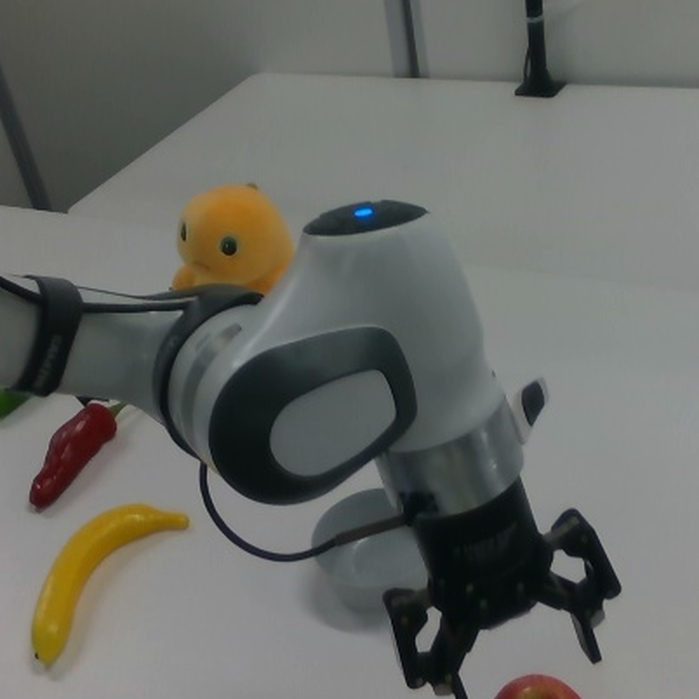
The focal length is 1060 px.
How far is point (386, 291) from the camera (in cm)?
55.3
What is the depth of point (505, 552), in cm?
62.8
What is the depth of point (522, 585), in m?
0.659
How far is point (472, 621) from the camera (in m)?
0.661
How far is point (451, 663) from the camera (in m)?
0.672
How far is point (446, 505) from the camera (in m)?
0.604
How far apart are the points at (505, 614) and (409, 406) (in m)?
0.192
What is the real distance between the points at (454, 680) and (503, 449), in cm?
17.5
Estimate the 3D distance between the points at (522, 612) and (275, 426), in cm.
25.1
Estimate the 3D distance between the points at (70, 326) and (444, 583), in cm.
27.5
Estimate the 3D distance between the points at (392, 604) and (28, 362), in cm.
26.8
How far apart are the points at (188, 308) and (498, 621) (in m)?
0.279
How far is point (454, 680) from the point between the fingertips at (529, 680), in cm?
6.0
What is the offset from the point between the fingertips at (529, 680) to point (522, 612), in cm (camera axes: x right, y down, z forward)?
-0.8, -5.4, -2.9
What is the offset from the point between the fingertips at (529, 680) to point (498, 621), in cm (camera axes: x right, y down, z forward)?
-2.5, -5.0, -3.4
